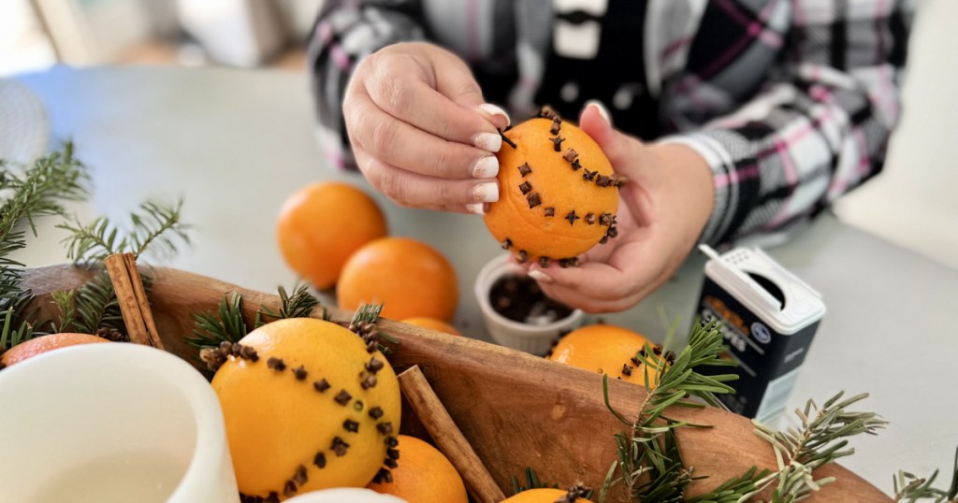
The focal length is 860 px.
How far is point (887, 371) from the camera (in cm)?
55.4
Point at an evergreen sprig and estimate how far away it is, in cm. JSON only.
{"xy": [813, 445], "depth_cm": 35.3}
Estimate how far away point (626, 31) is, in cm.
76.1
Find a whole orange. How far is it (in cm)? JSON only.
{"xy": [308, 409], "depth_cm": 33.4}
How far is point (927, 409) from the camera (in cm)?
51.6
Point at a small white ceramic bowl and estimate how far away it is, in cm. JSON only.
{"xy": [515, 327], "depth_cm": 56.5}
